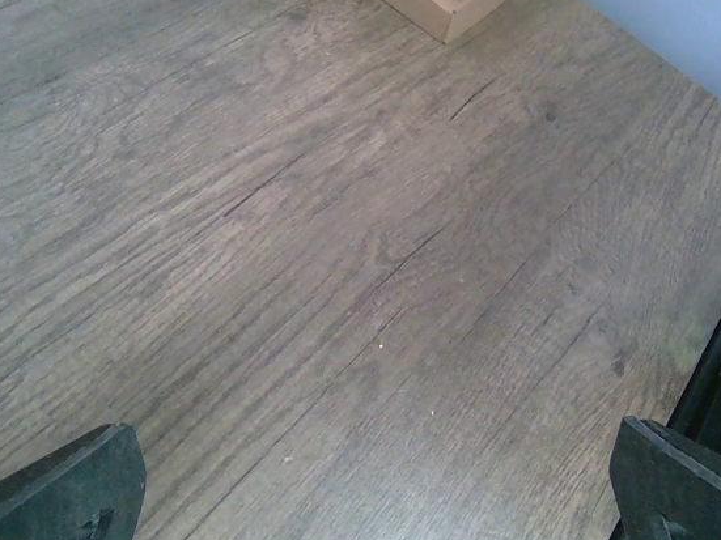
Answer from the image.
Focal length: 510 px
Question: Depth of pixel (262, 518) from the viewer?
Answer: roughly 26.2 centimeters

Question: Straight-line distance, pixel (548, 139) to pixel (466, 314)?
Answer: roughly 17.8 centimeters

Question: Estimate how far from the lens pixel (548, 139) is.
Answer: roughly 41.0 centimeters

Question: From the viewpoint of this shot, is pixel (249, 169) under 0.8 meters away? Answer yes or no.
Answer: yes

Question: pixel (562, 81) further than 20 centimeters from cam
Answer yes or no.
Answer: yes

